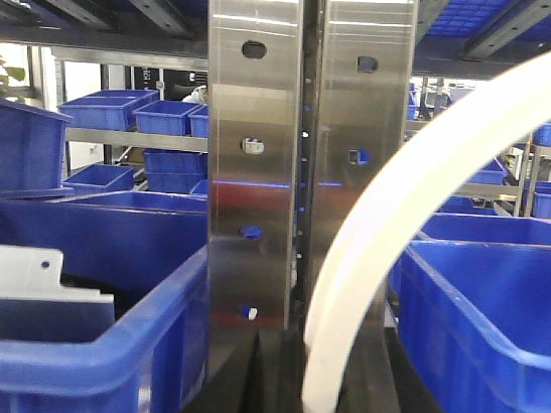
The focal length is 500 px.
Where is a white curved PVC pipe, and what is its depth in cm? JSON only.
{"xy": [487, 121], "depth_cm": 8.6}
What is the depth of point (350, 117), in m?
0.28
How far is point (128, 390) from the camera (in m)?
0.23
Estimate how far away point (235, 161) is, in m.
0.27
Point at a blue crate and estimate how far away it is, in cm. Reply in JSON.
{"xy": [32, 133], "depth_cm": 88.3}
